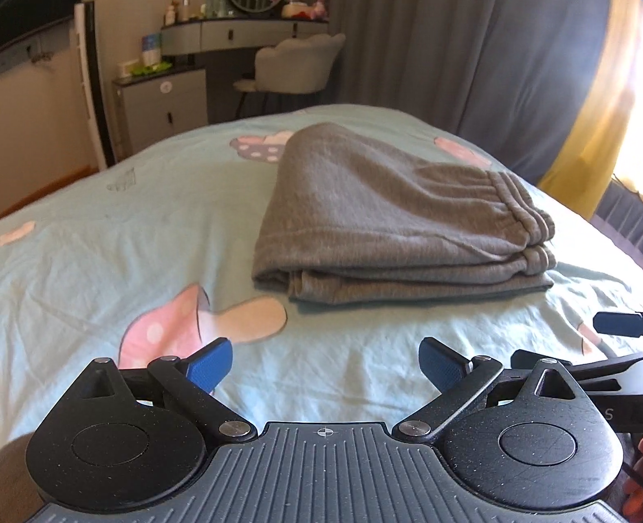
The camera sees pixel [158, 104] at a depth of 111.4 centimetres.
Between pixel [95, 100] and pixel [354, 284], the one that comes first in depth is pixel [354, 284].
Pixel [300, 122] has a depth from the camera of 60.7 centimetres.
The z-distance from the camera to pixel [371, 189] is 35.3 centimetres.
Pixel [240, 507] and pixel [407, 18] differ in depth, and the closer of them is pixel [240, 507].
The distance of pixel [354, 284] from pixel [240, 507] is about 24.6 centimetres.
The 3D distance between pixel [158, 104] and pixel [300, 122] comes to 95.2 centimetres.
